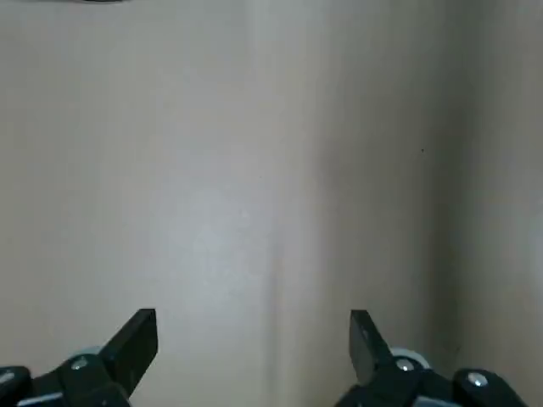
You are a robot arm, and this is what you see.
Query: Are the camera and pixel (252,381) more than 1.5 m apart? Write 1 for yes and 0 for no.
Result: 0
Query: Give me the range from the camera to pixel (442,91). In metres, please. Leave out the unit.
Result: 0.593
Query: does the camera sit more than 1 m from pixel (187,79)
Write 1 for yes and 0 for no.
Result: 0
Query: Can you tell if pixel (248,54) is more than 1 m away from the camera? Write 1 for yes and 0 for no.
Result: 0
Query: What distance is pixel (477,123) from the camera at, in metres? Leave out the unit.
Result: 0.598
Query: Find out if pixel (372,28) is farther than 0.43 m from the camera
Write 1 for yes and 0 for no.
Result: 1
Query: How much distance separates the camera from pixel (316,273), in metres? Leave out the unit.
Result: 0.633
